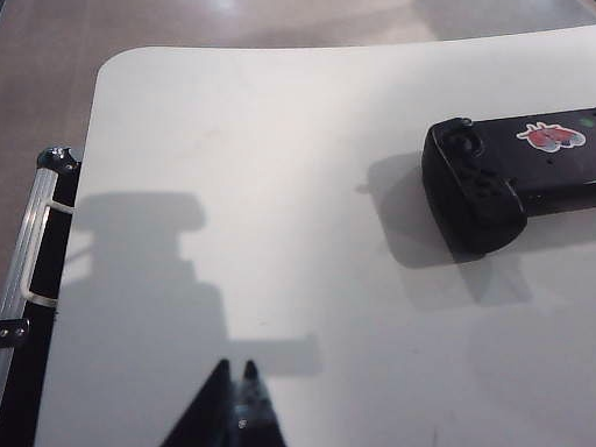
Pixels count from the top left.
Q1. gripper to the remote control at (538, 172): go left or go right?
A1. right

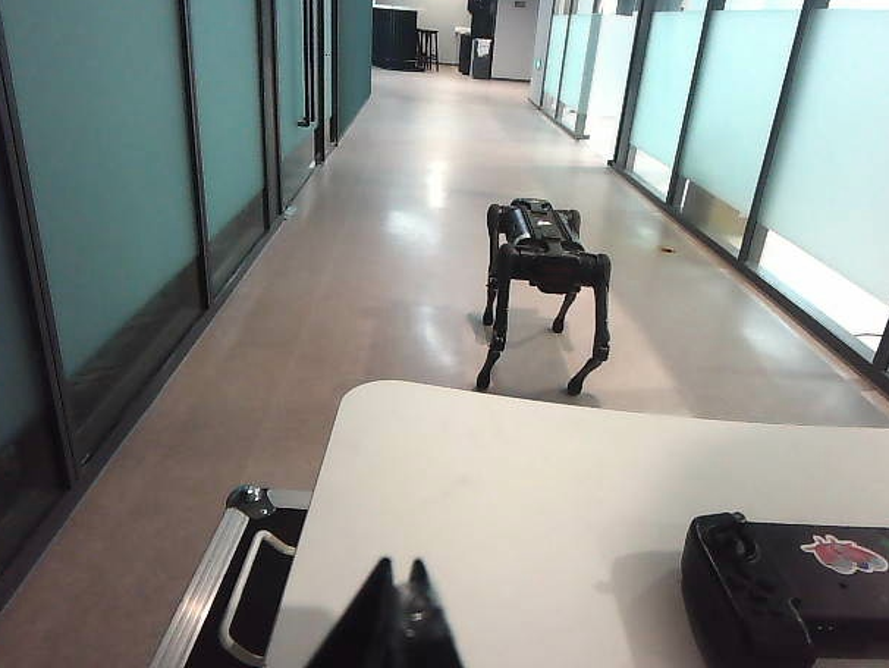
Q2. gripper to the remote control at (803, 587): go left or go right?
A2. right

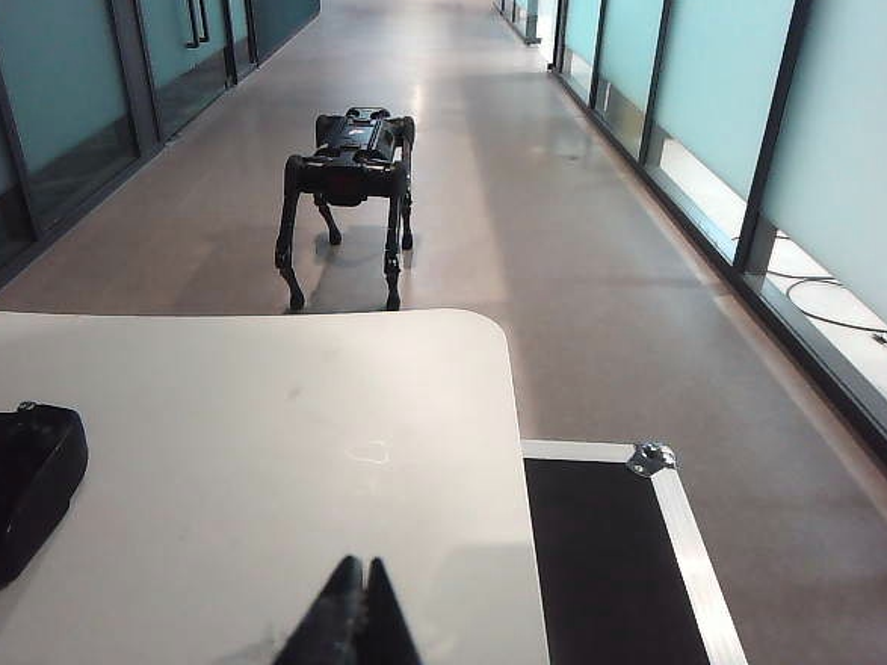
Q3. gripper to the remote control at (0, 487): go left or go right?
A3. left

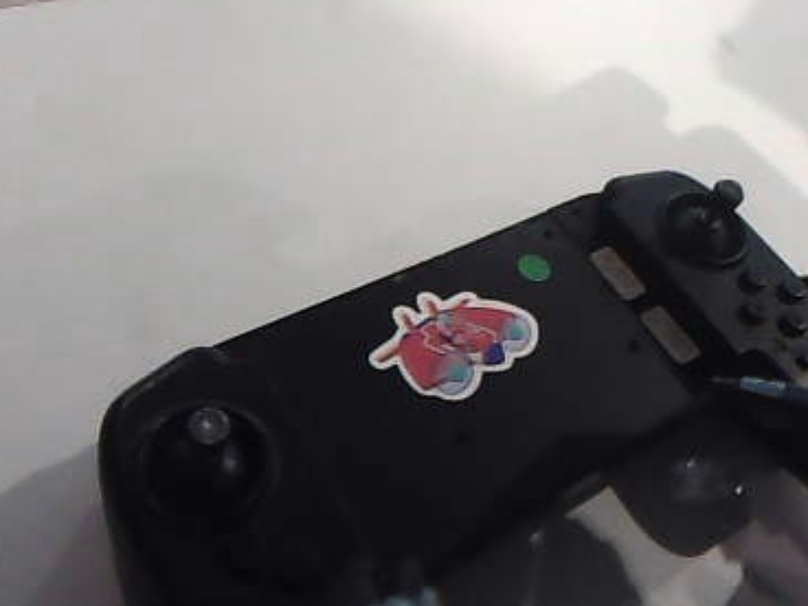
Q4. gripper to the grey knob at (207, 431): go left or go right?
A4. left

